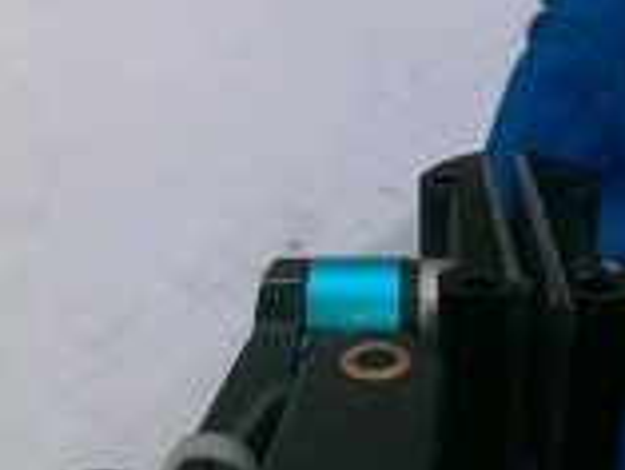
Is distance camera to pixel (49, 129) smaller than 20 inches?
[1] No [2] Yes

[2] Yes

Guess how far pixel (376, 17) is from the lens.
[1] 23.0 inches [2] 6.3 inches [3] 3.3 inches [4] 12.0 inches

[4] 12.0 inches

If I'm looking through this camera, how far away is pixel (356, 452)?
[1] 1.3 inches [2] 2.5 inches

[2] 2.5 inches

